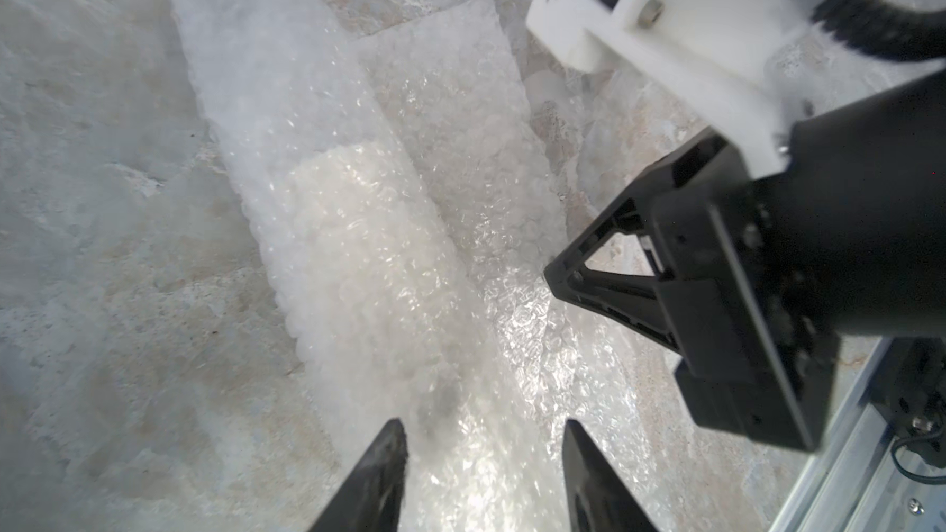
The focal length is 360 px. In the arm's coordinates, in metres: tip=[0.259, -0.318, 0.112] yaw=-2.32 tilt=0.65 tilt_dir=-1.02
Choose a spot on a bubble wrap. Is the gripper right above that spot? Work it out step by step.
Bubble wrap: at (440, 65)
Spot straight below the gripper: (449, 361)
Offset right in the picture ≈ -0.008 m
Offset up in the picture ≈ 0.154 m
Picture right, in the arm's axes = (cos(yaw), sin(yaw)) = (cos(-2.32), sin(-2.32)) = (-0.681, -0.732)
Picture up, in the arm's axes = (-sin(yaw), cos(yaw)) = (0.732, -0.681)
Move = offset right · picture right + offset up · picture up = -0.008 · (-0.681, -0.732) + 0.154 · (0.732, -0.681) = (0.118, -0.099) m
Target = tip + move = (0.259, -0.318) + (0.118, -0.099) = (0.377, -0.417) m
Distance to move = √(0.118² + (-0.099)²) = 0.154 m
Lined up (within 0.02 m)? 0.154 ≥ 0.02, so no
